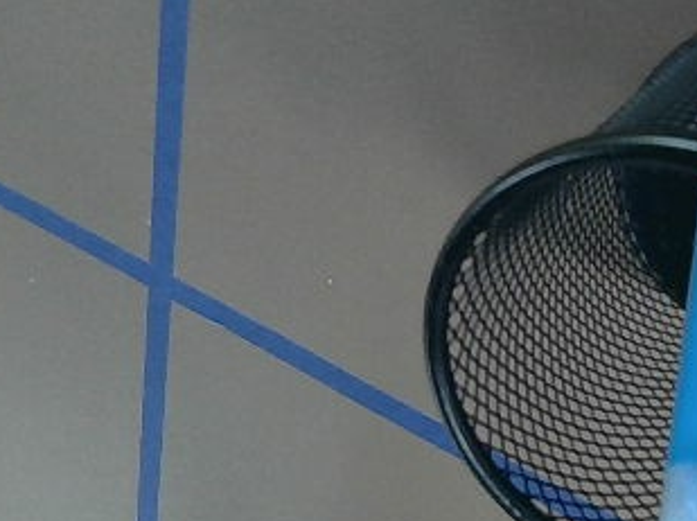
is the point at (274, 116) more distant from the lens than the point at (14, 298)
no

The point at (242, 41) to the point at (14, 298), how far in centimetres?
17 cm

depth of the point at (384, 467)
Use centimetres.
36 cm

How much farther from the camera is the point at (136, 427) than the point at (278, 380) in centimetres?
6 cm

